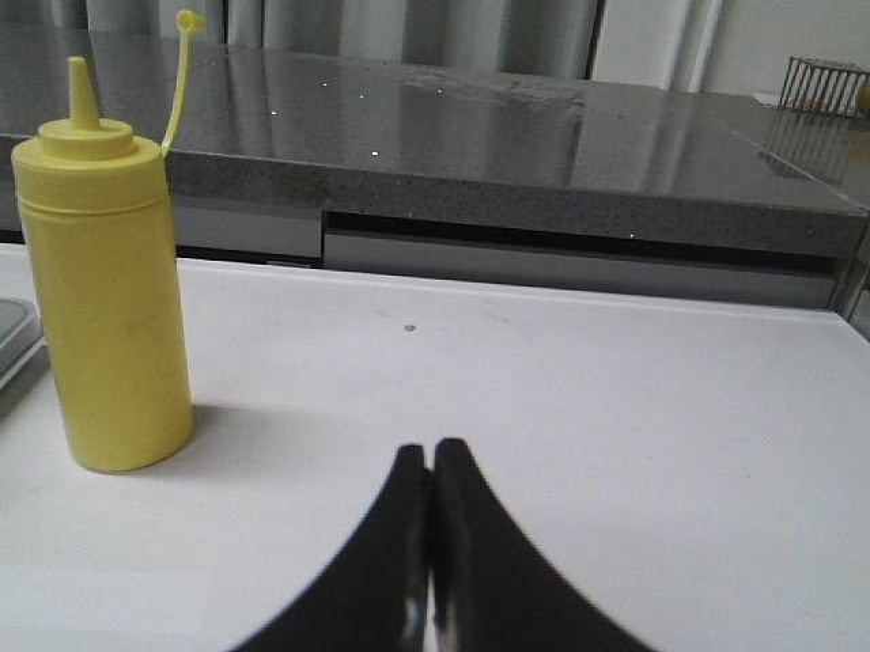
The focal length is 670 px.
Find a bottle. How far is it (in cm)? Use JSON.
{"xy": [95, 211], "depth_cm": 28.6}
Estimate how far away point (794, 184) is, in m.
0.62
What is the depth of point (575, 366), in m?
0.48
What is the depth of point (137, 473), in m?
0.35
